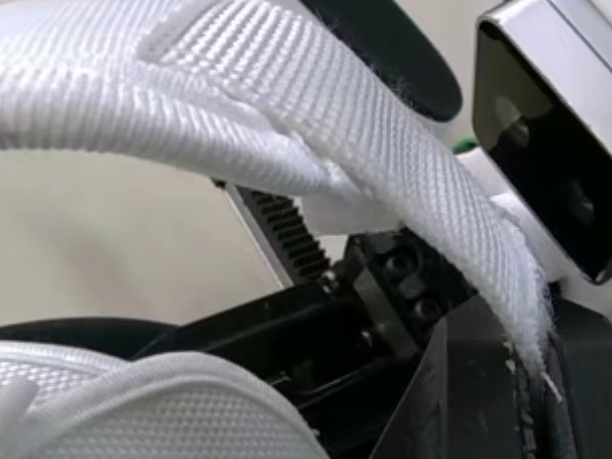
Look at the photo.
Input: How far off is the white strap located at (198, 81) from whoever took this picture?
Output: 68 millimetres
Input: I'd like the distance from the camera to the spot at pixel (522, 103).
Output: 124 millimetres
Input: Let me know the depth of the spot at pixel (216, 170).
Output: 67 millimetres
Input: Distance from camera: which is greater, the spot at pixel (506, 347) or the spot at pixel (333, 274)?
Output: The spot at pixel (333, 274)
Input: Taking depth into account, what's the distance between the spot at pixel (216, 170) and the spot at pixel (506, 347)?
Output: 32 millimetres
